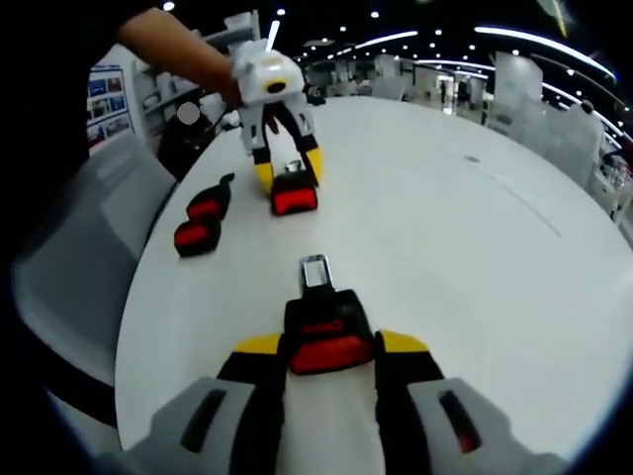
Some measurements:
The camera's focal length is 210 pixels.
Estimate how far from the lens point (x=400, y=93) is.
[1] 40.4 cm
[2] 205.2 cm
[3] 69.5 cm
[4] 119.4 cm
[4]
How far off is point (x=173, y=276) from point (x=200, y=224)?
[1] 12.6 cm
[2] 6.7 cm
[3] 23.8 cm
[2]
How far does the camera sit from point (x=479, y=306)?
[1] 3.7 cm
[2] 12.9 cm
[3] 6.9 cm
[2]
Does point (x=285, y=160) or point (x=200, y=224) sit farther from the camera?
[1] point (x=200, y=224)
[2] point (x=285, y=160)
[2]
